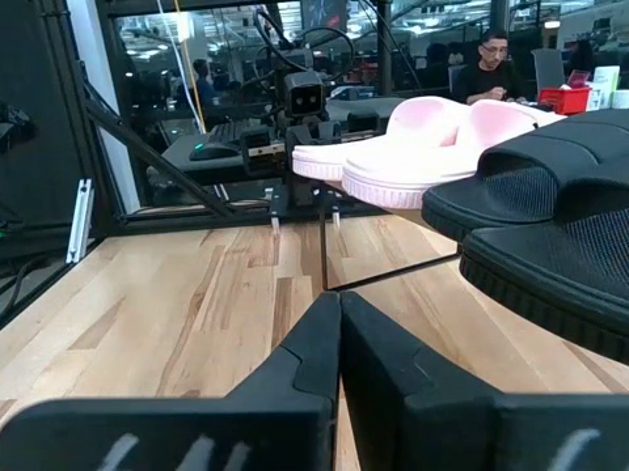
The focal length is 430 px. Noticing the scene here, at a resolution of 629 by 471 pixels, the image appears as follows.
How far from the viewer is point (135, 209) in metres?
0.82

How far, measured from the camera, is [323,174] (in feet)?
1.20

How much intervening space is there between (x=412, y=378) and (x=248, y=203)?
0.77 meters

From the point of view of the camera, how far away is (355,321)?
0.282 ft

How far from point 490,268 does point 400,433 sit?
5.39 inches

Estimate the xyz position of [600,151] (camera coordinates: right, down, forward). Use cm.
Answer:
(13.8, -4.1, 20.8)

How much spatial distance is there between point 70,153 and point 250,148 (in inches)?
14.22

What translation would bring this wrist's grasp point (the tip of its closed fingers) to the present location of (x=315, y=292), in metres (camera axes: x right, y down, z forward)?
(-0.007, 0.050, 0.404)

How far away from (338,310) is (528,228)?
132mm

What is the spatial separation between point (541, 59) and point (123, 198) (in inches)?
142.61

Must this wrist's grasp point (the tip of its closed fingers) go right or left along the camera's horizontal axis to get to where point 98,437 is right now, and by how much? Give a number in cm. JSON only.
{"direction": "left", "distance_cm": 2.5}

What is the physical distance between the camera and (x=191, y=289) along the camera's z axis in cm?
54.3

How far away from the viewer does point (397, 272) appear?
1.791 ft

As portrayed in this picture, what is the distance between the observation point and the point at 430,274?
1.757 ft

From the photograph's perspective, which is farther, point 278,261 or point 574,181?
point 278,261

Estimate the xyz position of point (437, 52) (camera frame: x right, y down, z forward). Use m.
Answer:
(1.090, -1.631, 3.810)

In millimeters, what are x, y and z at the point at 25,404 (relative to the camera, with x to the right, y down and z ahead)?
(-249, 146, 354)

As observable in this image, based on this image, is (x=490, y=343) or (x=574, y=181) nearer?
(x=574, y=181)

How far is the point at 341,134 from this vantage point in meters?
0.57

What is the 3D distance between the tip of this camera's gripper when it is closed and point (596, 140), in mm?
184

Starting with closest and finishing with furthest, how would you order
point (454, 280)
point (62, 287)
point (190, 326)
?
point (190, 326) → point (454, 280) → point (62, 287)

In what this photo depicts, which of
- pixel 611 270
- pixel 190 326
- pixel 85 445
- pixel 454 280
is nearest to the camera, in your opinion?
pixel 85 445

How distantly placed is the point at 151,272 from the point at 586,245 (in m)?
0.55

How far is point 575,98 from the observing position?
240.5 cm

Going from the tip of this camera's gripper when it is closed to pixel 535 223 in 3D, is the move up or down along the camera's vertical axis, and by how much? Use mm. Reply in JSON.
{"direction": "up", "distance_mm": 25}

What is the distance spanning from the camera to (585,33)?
140.18 inches

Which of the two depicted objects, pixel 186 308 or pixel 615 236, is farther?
pixel 186 308
